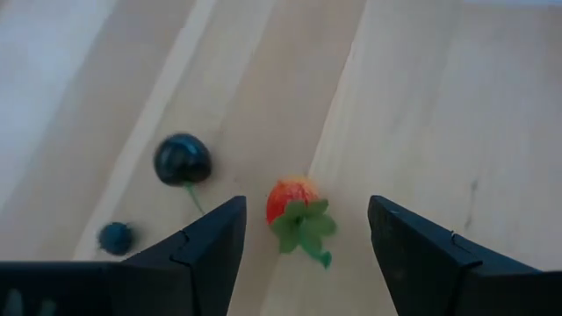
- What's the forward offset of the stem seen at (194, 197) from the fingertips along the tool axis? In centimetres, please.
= 2.0
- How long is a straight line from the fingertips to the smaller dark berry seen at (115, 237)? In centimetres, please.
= 8.5
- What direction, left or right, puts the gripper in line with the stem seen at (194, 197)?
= left
